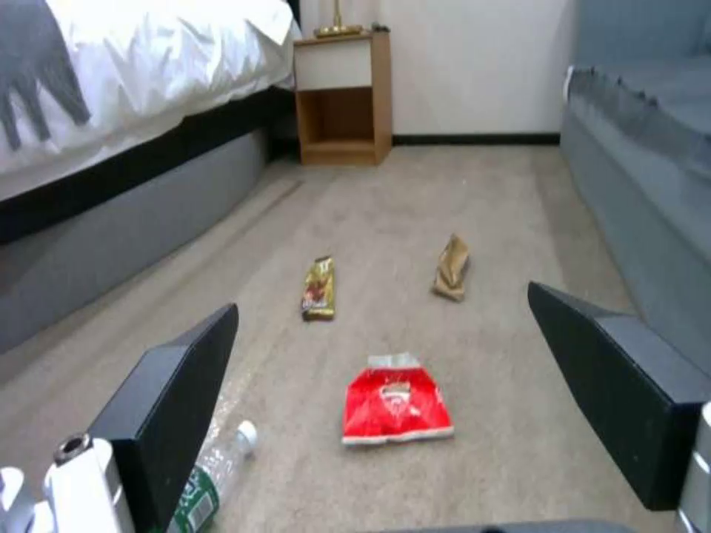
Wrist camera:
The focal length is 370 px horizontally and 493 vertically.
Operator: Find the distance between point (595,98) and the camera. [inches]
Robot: About 39.0 in from the camera.
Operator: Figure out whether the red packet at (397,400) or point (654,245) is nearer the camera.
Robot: It looks like the red packet at (397,400) is nearer.
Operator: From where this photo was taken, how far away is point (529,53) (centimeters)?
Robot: The camera is 165.2 cm from point (529,53).
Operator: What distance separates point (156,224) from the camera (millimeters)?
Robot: Close to 1085 mm.
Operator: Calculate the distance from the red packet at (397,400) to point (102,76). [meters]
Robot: It's about 0.856 m.
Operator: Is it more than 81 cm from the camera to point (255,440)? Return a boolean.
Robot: False
